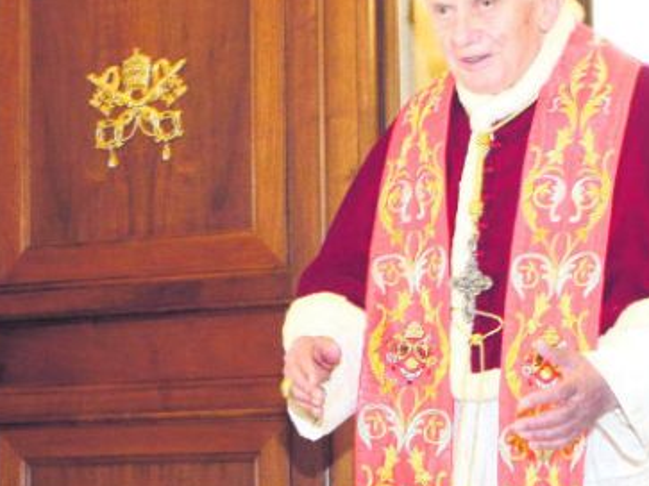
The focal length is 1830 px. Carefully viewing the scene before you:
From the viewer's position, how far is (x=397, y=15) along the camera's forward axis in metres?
3.68

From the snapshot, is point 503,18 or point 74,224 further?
point 74,224

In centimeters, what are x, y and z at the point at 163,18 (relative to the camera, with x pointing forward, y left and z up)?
(387, 34, 47)

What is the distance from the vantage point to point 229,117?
3775mm

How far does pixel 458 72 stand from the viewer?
2808 mm

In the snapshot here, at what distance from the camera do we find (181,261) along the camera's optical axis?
378 cm

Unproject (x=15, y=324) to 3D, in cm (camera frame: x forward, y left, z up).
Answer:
(398, 67, -18)

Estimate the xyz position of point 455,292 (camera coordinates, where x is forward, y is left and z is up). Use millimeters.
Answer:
(2805, -201, -76)

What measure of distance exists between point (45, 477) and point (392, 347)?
1322 mm

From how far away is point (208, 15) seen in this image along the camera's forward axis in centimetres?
382

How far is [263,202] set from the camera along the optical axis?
3711 mm

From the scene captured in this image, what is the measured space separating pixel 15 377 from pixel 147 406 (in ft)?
1.19

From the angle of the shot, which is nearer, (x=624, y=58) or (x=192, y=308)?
(x=624, y=58)

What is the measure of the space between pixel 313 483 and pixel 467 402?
89 centimetres

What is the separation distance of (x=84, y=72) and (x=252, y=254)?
1.94 ft

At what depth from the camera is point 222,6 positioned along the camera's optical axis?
12.5 ft

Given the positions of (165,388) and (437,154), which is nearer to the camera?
(437,154)

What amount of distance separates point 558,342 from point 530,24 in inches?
19.7

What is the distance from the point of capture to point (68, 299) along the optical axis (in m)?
3.89

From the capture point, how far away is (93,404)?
12.6ft

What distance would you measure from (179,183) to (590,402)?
4.99 ft
